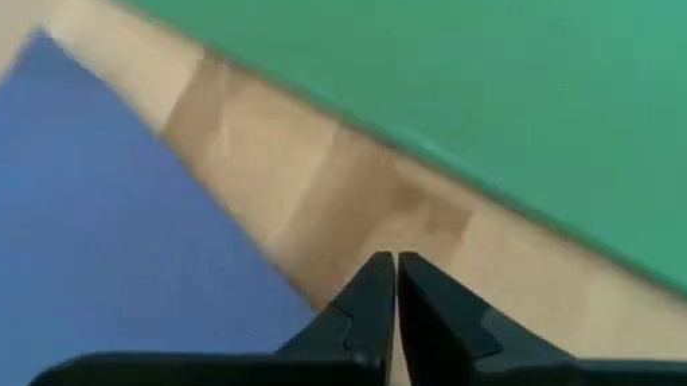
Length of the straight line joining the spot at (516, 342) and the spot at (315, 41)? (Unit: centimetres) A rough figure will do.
Approximately 10 centimetres.
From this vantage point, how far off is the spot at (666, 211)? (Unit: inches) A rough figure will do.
Approximately 5 inches.
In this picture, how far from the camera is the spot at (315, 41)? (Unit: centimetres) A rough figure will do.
Approximately 12 centimetres.
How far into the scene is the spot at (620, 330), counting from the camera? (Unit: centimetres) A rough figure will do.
Approximately 11 centimetres.
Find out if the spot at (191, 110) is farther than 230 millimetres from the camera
No.
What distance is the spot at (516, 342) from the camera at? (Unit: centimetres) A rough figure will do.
Approximately 6 centimetres.
